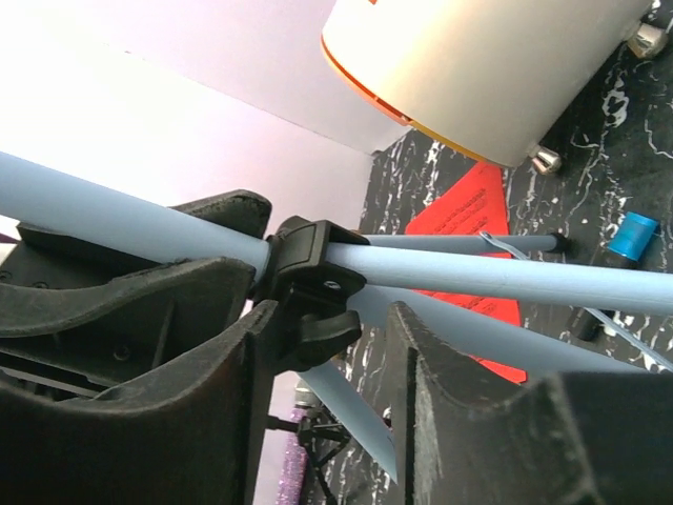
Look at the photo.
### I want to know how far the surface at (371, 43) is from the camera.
14.3 in

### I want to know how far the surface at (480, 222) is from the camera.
21.3 in

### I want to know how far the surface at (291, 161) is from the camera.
36.8 in

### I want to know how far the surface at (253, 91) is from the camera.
34.8 in

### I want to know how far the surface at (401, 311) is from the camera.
5.1 in

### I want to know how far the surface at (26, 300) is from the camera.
6.8 in

